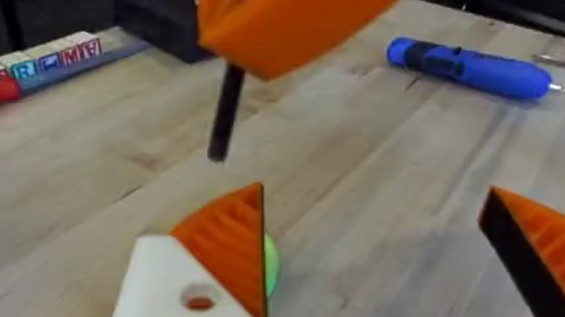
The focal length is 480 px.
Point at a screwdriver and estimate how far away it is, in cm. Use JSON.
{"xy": [510, 78], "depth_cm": 59.9}
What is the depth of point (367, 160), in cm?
49.3
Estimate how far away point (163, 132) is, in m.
0.51
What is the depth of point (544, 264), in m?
0.13
